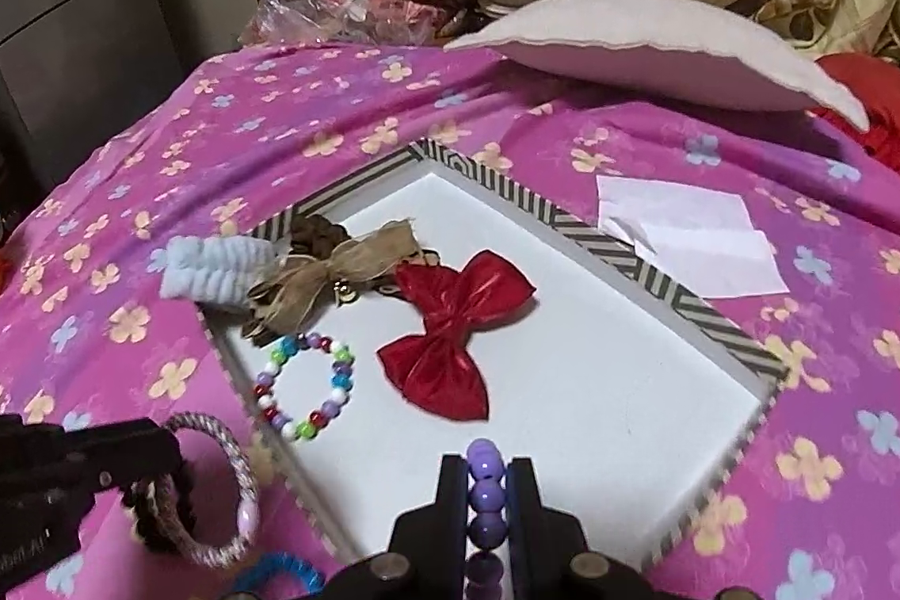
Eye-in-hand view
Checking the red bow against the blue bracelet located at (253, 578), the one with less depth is the blue bracelet.
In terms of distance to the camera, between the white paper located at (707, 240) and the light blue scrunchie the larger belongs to the white paper.
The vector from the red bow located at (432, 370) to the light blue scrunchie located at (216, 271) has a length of 159 millimetres.
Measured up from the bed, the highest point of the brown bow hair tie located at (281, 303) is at 39 millimetres.
